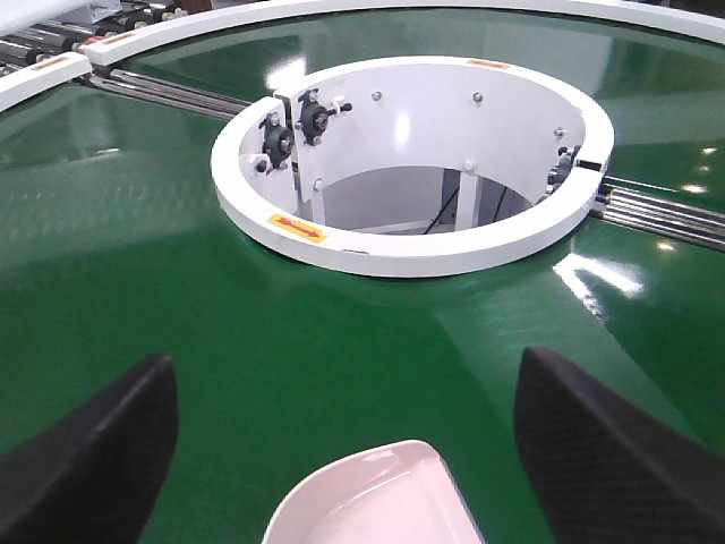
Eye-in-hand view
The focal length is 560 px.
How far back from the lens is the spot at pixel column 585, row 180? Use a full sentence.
The z-distance from the camera to the spot at pixel column 585, row 180 is 28.3 in.
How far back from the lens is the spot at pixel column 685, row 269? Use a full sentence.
The z-distance from the camera to the spot at pixel column 685, row 269 is 25.0 in.
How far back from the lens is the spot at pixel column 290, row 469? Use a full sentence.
The z-distance from the camera to the spot at pixel column 290, row 469 is 18.3 in.
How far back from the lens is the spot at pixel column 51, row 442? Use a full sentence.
The z-distance from the camera to the spot at pixel column 51, row 442 is 3.2 in.
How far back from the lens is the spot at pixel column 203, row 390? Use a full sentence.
The z-distance from the camera to the spot at pixel column 203, row 390 is 21.0 in.
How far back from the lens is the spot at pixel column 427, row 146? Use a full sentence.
The z-distance from the camera to the spot at pixel column 427, row 146 is 45.7 in.
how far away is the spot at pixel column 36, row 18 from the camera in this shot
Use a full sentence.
The z-distance from the camera to the spot at pixel column 36, row 18 is 59.1 in.
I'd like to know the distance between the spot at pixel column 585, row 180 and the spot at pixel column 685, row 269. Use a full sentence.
The Euclidean distance from the spot at pixel column 585, row 180 to the spot at pixel column 685, row 269 measures 6.2 in.
